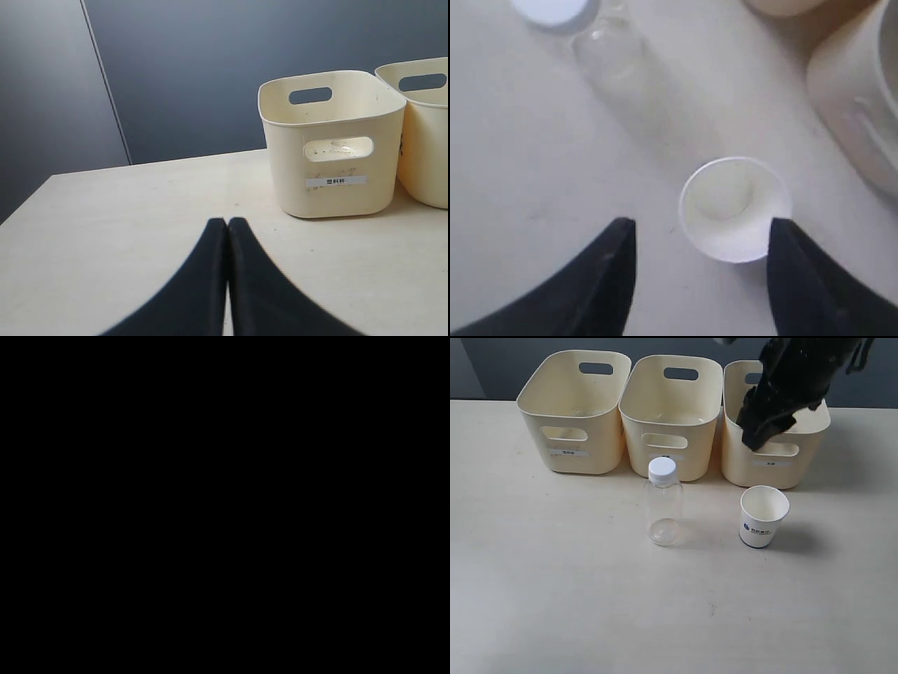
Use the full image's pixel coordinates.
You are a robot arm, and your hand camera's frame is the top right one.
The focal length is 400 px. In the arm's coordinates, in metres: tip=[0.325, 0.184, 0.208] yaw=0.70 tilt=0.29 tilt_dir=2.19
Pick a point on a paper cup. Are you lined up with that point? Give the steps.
Paper cup: at (734, 208)
Spot straight below the gripper: (695, 160)
Gap right in the image ≈ 0.035 m
Gap up in the image ≈ -0.041 m
Image right, in the arm's axes = (cos(yaw), sin(yaw)) = (cos(0.70), sin(0.70)) = (0.765, 0.644)
Image up, in the arm's axes = (-sin(yaw), cos(yaw)) = (-0.644, 0.765)
Move = gap right × image right + gap up × image up = 0.035 × (0.765, 0.644) + (-0.041) × (-0.644, 0.765) = (0.053, -0.009) m
New position = tip + move = (0.325, 0.184) + (0.053, -0.009) = (0.378, 0.175) m
Length of the move = √(0.053² + (-0.009)²) = 0.054 m
Lined up (within 0.02 m)? 0.054 ≥ 0.02, so no
